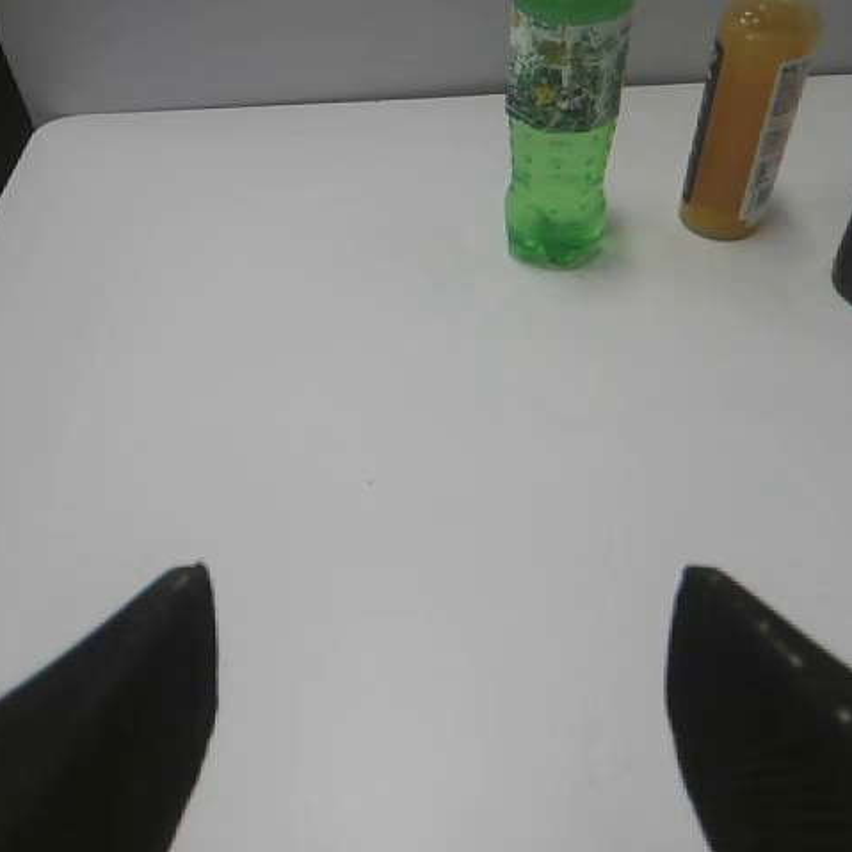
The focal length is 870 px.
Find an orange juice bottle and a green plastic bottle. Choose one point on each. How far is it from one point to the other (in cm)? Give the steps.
Orange juice bottle: pixel (753, 120), depth ≈ 48.1 cm
Green plastic bottle: pixel (564, 132), depth ≈ 47.3 cm
Difference in the image plane ≈ 10.4 cm
Depth difference = 48.1 - 47.3 = 0.8 cm
Straight-line distance = √(difference in the image plane² + depth difference²) = √(10.4² + 0.8²) = 10.4 cm
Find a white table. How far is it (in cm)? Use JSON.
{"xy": [294, 356], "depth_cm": 49.8}
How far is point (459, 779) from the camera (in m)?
0.332
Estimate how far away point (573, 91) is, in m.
0.456
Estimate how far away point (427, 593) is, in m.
0.387
